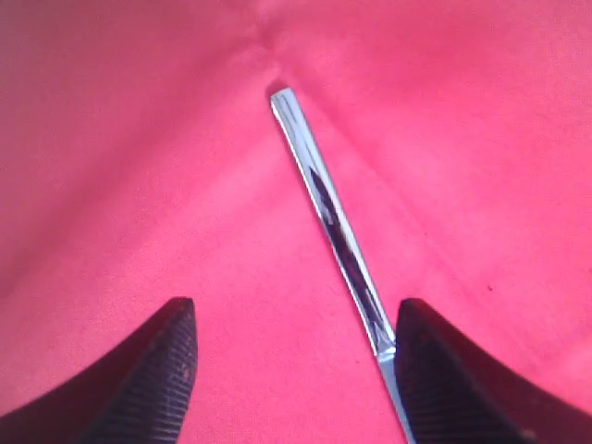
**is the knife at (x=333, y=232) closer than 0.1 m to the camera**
No.

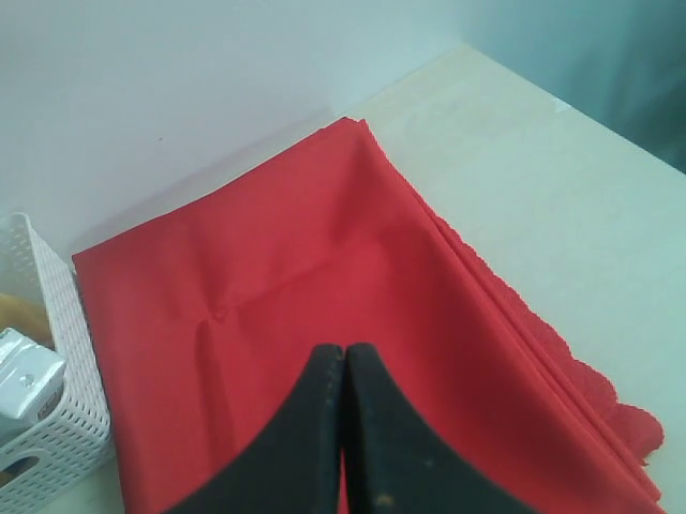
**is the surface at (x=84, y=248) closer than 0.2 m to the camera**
No.

